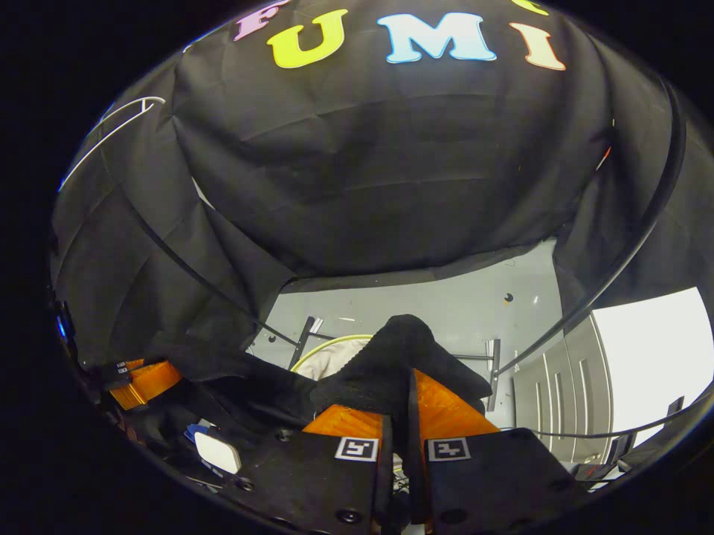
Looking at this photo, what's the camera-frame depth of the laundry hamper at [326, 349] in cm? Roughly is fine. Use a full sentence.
The depth at the laundry hamper at [326, 349] is 60 centimeters.
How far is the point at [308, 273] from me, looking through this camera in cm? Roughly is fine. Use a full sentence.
In camera coordinates, the point at [308, 273] has a depth of 122 centimeters.
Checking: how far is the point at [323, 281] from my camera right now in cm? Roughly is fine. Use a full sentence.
Relative to the camera, the point at [323, 281] sits at a depth of 129 centimeters.
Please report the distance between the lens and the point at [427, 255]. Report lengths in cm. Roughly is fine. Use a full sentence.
From the lens, the point at [427, 255] is about 108 centimeters away.
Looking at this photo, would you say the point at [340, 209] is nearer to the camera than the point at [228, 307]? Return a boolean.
True
